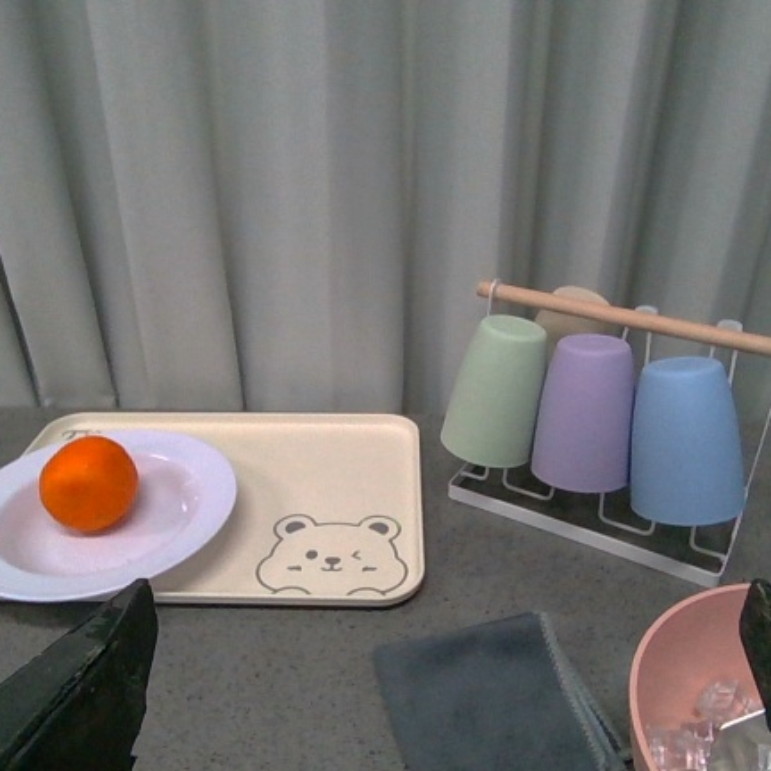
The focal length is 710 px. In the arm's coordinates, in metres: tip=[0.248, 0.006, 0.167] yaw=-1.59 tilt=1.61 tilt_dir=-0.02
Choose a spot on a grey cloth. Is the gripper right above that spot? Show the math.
Grey cloth: pixel (500, 714)
Where the gripper would land: below the picture
Error right in the picture ≈ 0.059 m
Error up in the picture ≈ 0.223 m
Picture right, in the arm's axes = (cos(yaw), sin(yaw)) = (cos(-1.59), sin(-1.59)) = (-0.019, -1.000)
Picture up, in the arm's axes = (-sin(yaw), cos(yaw)) = (1.000, -0.019)
Move = error right · picture right + error up · picture up = 0.059 · (-0.019, -1.000) + 0.223 · (1.000, -0.019) = (0.222, -0.063) m
Target = tip + move = (0.248, 0.006) + (0.222, -0.063) = (0.470, -0.057) m
Length of the move = √(0.222² + (-0.063)²) = 0.231 m
Lined up (within 0.02 m)? 0.231 ≥ 0.02, so no
